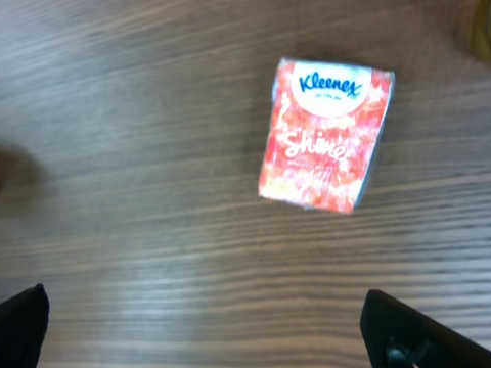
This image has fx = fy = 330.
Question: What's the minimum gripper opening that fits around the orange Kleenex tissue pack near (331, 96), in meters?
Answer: 0.053 m.

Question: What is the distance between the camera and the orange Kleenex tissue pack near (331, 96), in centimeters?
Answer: 16.0 cm.

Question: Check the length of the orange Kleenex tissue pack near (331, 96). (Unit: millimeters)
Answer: 74 mm.

